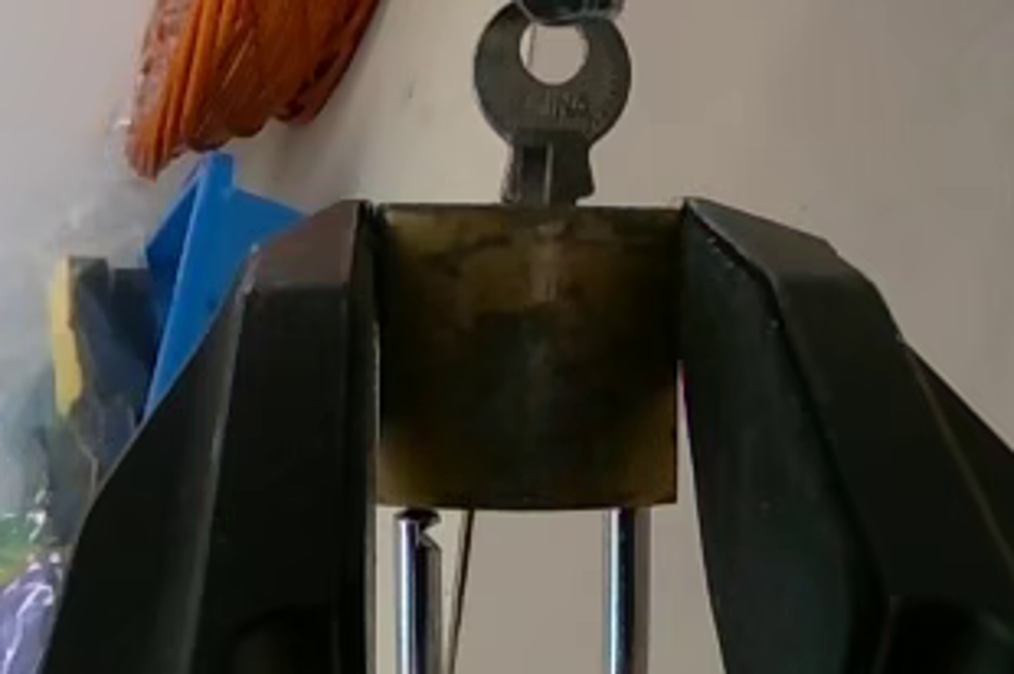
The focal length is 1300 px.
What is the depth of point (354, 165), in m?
0.497
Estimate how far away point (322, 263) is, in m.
0.091
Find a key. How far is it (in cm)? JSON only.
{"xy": [551, 103], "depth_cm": 10.9}
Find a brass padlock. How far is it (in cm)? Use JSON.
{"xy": [524, 358], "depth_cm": 10.4}
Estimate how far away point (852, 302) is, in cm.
8.1
